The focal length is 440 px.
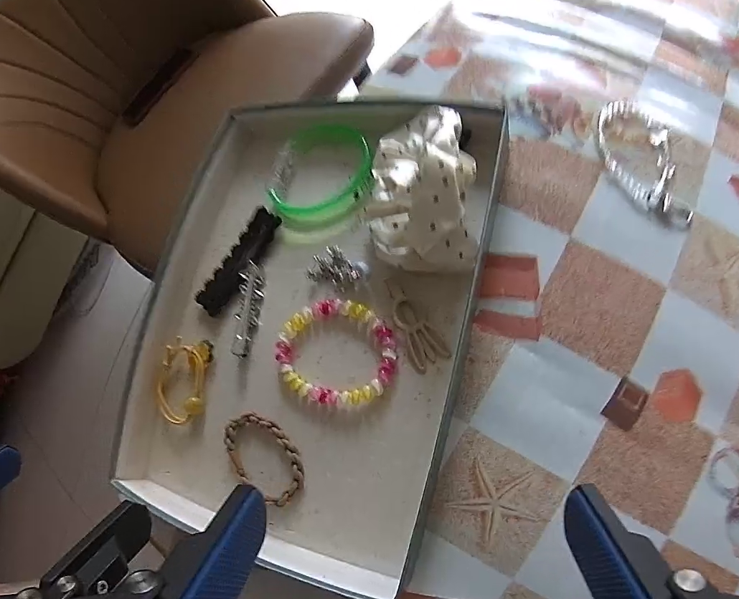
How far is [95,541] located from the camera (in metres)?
0.109

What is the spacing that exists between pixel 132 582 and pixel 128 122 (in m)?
0.809

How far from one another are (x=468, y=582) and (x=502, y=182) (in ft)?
0.802

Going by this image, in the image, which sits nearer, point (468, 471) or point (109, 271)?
point (468, 471)

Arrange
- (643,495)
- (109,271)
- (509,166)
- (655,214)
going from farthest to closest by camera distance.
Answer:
(109,271)
(509,166)
(655,214)
(643,495)

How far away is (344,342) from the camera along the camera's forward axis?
0.262 meters

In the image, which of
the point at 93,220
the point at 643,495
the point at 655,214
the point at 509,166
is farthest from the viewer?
the point at 93,220

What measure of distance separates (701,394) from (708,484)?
0.171 ft

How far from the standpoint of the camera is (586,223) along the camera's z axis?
247 mm

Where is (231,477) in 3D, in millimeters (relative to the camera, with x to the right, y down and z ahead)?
(-91, 111, 258)

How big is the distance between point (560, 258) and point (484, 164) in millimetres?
79

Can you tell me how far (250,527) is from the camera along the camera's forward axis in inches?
3.99

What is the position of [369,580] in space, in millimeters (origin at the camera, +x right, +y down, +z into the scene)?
(-3, 151, 205)

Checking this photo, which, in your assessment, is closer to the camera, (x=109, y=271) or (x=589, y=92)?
(x=589, y=92)

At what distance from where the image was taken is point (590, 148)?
26.2 centimetres

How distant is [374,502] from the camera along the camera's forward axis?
22.9 centimetres

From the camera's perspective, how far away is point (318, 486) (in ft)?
0.788

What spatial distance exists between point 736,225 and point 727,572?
0.221 meters

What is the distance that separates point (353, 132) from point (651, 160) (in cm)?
20.6

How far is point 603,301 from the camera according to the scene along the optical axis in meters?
0.229

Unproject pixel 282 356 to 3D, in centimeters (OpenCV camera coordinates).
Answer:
(-5.3, 3.3, 26.3)

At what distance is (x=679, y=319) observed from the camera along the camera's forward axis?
0.211 metres

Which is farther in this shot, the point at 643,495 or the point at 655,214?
the point at 655,214
